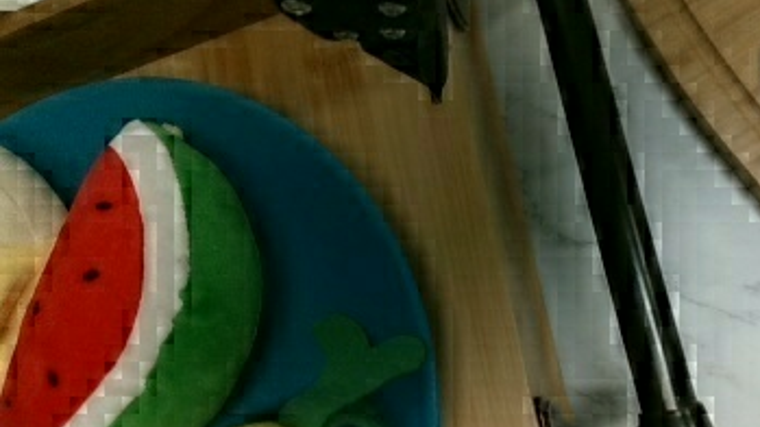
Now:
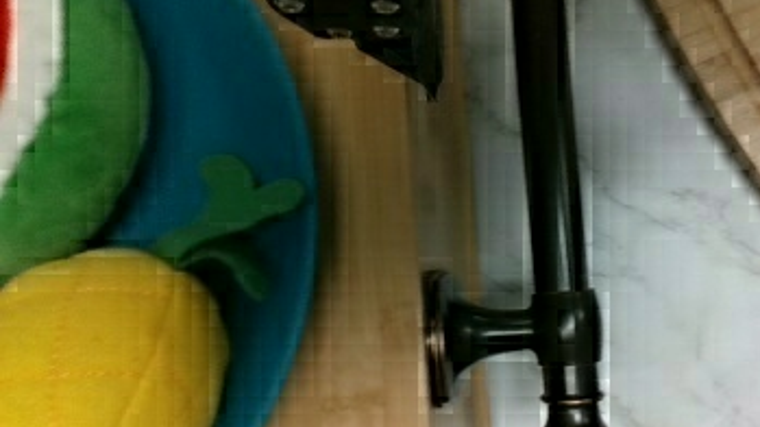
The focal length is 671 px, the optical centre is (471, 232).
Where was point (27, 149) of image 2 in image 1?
[166, 340]
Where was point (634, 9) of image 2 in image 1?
[677, 117]
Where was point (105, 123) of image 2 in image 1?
[232, 305]
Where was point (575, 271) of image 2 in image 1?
[679, 385]
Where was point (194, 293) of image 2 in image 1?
out of view
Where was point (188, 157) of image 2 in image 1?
[300, 323]
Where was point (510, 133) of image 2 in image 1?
[575, 243]
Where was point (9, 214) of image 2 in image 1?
[151, 406]
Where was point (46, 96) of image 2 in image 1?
[182, 289]
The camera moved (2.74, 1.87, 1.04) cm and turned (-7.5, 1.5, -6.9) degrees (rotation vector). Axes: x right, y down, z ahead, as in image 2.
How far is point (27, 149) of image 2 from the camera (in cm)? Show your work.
Same point in image 1: (166, 340)
Lens distortion: small
Corrected for the turn = (166, 340) rotated by (7.5, -1.5, 6.9) degrees = (142, 214)
Shift in x = 142 - 27 = 115 px
Pixels from centre = 142 - 471 = -329 px
Depth = (focal length · move right - pixels from centre · move ahead) / shift = (671 · 2.74 - (-329) · 1.04) / 115 = (1838.54 - (-342.16)) / 115 = 2180.7 / 115 = 19.0 cm
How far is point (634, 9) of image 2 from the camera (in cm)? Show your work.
Same point in image 1: (677, 117)
Lens distortion: small
Corrected for the turn = (677, 117) rotated by (7.5, -1.5, 6.9) degrees = (682, 51)
Shift in x = 682 - 634 = 48 px
Pixels from centre = 682 - 471 = 211 px
Depth = (focal length · move right - pixels from centre · move ahead) / shift = (671 · 2.74 - 211 · 1.04) / 48 = (1838.54 - 219.44) / 48 = 1619.1 / 48 = 33.7 cm
